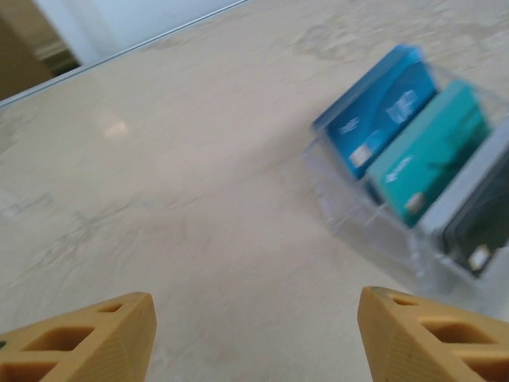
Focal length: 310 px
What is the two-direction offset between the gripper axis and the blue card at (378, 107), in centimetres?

To center the blue card at (378, 107) on the tool axis, the gripper moves 6.9 cm to the right and 3.7 cm up.

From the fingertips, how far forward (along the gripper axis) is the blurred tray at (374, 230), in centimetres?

7.6 cm or so.

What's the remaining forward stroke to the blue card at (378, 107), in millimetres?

That'd be 106 mm.

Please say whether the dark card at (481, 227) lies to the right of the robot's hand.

Yes

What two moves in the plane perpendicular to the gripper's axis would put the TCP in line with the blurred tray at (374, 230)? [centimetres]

Go 6.7 cm to the right and 2.4 cm down.

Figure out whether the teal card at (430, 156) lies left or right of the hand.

That's right.

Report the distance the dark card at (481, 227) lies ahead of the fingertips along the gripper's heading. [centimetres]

Approx. 5.2 cm.

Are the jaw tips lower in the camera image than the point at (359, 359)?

No.

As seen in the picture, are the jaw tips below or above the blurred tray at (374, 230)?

In the picture, the jaw tips are below the blurred tray at (374, 230).

